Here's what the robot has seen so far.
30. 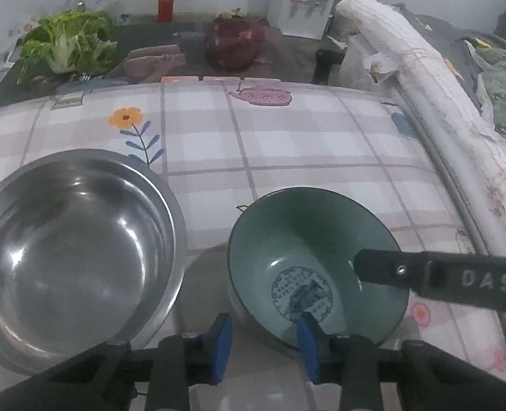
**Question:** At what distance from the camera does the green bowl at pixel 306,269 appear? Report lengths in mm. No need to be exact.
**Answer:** 197

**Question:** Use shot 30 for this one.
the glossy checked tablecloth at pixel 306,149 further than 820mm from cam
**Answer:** Nope

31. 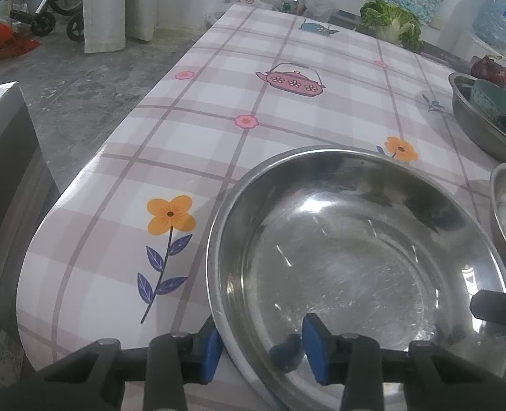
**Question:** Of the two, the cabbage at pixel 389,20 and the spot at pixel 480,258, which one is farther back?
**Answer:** cabbage at pixel 389,20

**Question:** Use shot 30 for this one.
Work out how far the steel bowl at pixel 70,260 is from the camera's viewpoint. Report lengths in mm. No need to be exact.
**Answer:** 215

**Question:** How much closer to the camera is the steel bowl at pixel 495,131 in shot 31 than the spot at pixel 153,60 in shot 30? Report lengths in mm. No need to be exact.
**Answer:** 215

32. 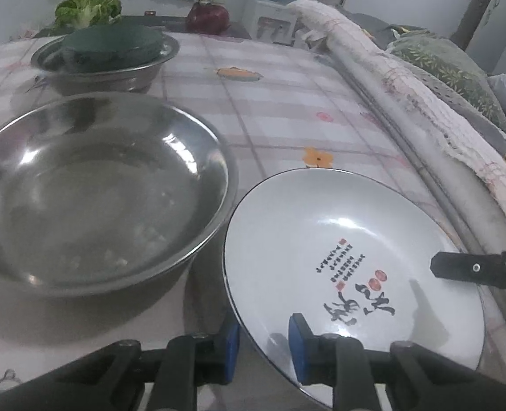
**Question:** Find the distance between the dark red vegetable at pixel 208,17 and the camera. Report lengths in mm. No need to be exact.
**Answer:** 633

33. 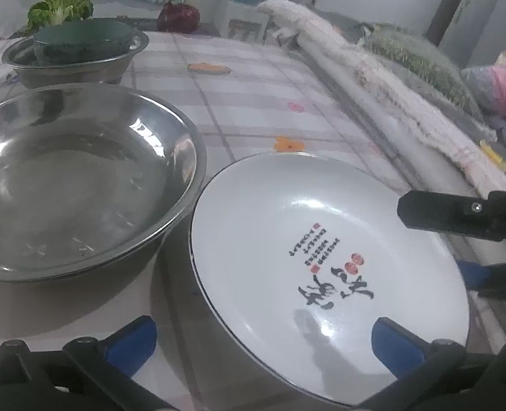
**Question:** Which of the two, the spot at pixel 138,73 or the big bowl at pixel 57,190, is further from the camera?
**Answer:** spot at pixel 138,73

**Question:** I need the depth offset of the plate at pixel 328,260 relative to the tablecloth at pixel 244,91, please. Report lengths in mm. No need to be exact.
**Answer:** -186

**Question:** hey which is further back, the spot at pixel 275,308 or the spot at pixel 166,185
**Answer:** spot at pixel 166,185

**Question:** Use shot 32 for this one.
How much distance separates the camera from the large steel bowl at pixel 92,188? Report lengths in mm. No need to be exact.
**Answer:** 219

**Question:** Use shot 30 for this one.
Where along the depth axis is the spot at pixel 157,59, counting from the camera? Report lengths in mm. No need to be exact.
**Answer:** 507

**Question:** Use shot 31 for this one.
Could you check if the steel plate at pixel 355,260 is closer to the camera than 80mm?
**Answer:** Nope

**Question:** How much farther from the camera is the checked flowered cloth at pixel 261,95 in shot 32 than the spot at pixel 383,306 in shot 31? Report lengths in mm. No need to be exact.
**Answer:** 224

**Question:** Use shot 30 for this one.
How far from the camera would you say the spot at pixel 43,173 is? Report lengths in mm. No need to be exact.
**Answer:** 212

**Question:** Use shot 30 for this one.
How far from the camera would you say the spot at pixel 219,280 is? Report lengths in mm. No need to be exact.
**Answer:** 230

